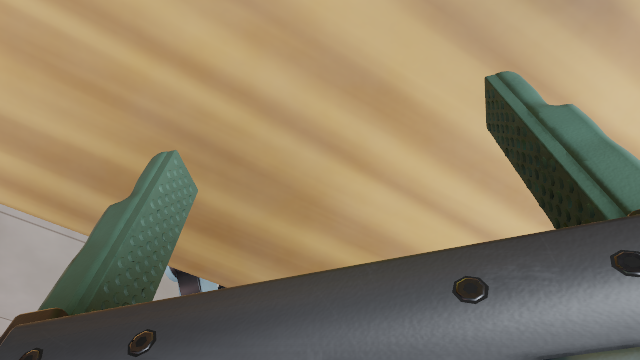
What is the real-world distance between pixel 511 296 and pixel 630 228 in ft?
0.068

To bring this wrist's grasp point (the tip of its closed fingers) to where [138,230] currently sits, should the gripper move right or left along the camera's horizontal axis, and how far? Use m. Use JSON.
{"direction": "left", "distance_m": 0.056}

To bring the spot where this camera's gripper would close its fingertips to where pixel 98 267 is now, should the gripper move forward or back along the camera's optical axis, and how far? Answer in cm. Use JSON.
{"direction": "back", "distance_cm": 4.5}

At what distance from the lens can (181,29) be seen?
0.744 ft

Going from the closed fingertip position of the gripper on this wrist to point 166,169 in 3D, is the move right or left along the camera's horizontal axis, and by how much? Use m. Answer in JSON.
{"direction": "left", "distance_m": 0.056}

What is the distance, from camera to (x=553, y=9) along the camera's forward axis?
21.9 cm

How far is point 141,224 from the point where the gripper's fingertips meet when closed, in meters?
0.069

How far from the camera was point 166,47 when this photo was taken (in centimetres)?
23.2

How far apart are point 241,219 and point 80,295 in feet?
0.672

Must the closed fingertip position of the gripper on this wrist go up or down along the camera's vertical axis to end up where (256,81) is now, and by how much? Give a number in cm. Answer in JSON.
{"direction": "up", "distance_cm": 4.2}

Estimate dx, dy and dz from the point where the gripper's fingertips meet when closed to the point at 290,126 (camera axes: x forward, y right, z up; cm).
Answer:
(10.8, -2.1, 1.8)

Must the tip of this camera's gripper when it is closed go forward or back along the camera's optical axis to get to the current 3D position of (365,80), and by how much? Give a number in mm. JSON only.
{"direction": "forward", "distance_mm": 91}

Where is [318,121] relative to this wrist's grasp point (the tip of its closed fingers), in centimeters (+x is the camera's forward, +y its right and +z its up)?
(10.6, -0.4, 2.1)

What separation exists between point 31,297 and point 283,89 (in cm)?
182.4

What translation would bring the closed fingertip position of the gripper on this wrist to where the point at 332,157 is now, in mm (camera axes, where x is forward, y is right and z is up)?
(121, 5, 0)

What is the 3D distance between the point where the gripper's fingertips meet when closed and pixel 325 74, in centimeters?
10.0

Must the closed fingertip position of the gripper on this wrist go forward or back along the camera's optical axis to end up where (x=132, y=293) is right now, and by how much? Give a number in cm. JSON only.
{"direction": "back", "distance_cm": 3.9}

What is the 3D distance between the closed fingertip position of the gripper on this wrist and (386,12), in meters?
0.106

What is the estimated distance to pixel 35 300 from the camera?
1.624 metres

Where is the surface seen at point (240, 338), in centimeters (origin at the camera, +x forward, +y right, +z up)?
(6.1, -1.2, -2.3)
